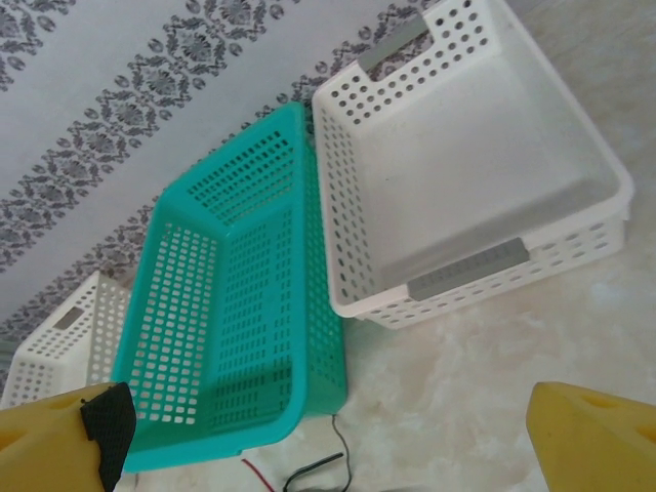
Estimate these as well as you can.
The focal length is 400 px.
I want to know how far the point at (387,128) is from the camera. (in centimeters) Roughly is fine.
Roughly 48 centimetres.
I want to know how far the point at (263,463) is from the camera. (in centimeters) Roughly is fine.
Roughly 39 centimetres.
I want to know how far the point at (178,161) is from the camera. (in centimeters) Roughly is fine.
Roughly 53 centimetres.
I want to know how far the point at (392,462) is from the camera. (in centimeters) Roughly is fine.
Roughly 32 centimetres.
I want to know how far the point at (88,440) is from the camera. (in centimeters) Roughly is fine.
Roughly 8 centimetres.
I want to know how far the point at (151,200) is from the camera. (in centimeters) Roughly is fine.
Roughly 58 centimetres.
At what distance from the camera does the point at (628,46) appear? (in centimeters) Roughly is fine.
Roughly 35 centimetres.
